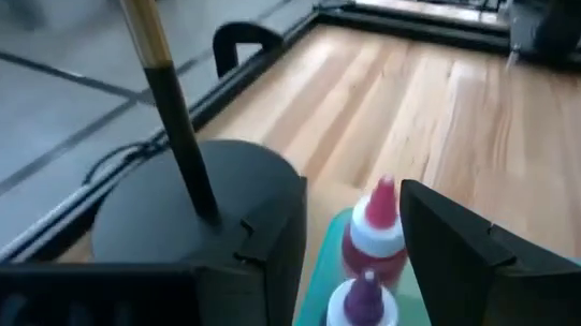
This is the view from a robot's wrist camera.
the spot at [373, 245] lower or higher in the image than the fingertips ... lower
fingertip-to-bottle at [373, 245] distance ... 5.8cm
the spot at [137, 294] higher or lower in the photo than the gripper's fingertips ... lower
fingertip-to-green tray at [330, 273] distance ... 15.2cm
